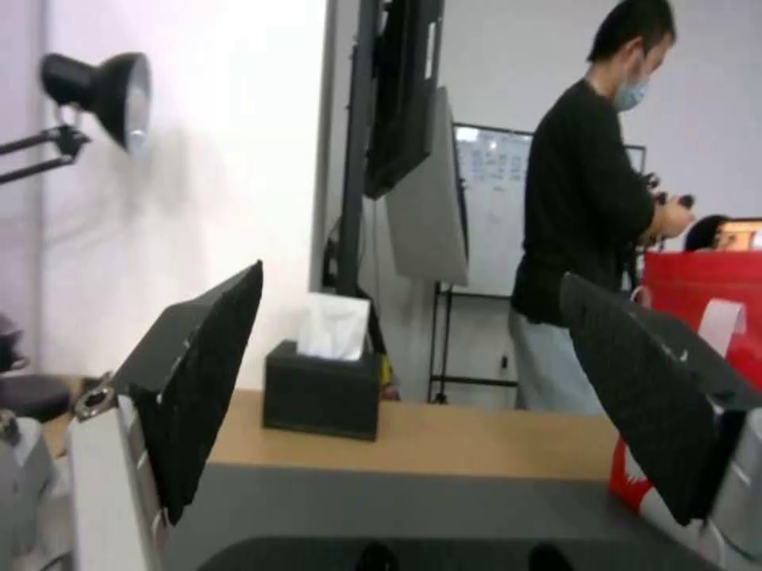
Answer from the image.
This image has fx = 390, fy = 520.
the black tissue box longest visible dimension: 19.5 cm
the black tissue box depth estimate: 65.3 cm
